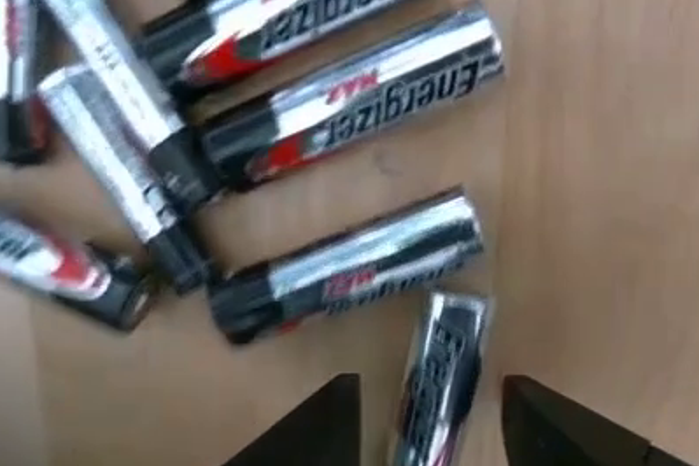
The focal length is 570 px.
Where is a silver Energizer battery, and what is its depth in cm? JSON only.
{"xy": [447, 347], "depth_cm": 10.0}
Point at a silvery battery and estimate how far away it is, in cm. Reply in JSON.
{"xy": [135, 76], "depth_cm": 9.2}
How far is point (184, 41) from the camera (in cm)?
8.9
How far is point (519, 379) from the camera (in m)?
0.103
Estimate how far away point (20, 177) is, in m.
0.107
